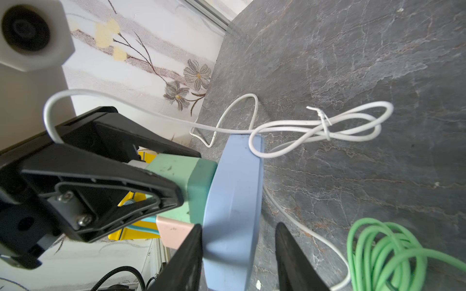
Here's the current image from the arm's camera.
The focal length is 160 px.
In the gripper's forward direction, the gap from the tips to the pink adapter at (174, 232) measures 0.01 metres.
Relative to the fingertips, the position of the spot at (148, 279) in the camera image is lower.
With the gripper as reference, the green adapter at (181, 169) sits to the left.
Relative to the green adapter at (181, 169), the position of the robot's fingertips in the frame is lower.
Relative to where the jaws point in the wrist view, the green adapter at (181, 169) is 0.03 metres up.
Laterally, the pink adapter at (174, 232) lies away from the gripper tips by 0.04 metres left.
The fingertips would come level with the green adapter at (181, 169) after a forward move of 0.02 metres.
